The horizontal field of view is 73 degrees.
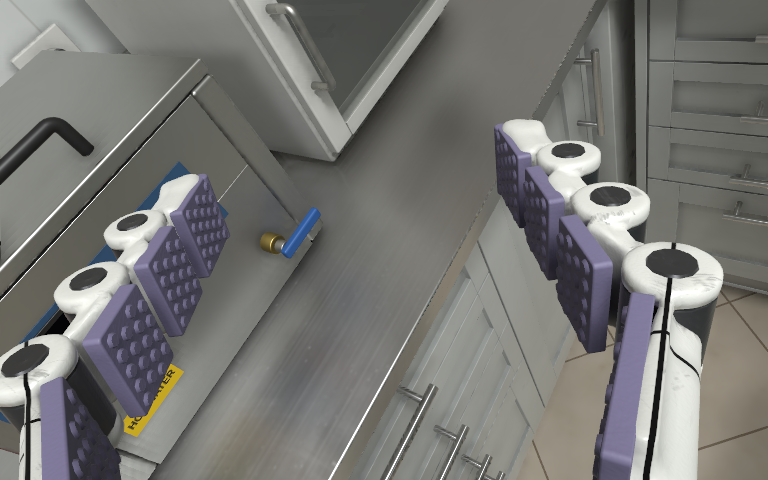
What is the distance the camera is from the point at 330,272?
601 millimetres

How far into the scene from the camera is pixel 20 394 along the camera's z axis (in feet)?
0.29

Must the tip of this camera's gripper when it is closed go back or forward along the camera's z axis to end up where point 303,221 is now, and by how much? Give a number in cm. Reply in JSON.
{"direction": "forward", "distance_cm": 40.4}

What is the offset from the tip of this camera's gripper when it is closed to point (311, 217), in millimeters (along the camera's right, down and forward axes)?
(-69, -13, 406)

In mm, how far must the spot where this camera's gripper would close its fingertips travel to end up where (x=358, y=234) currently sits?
471

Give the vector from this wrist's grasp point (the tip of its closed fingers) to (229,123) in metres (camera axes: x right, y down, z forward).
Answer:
(-0.138, -0.099, 0.345)

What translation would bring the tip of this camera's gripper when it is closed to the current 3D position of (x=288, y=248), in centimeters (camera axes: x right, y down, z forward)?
(-9.0, 2.0, 39.0)

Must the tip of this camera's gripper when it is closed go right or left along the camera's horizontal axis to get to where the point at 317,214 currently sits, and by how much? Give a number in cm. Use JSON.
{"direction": "left", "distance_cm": 6.3}

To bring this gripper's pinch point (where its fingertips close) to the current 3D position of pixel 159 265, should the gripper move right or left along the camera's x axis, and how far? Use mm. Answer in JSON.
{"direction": "left", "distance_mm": 43}

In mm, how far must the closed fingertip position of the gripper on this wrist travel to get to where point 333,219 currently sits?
505

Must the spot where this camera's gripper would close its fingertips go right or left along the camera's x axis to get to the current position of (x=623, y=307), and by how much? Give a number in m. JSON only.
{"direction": "right", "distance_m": 0.046}

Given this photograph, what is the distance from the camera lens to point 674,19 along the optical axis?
2.564 ft

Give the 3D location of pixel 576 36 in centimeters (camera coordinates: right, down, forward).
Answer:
(25.3, -26.7, 68.5)

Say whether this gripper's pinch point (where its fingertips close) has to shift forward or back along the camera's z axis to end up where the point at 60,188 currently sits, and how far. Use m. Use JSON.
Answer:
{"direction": "forward", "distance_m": 0.258}

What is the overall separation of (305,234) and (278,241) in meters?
0.03

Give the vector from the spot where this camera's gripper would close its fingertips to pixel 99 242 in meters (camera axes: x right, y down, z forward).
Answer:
(-0.222, 0.013, 0.273)

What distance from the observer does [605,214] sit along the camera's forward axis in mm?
102

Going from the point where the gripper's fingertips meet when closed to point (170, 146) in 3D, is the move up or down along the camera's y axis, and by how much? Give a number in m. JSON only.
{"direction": "up", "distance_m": 0.070}

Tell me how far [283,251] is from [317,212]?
57mm
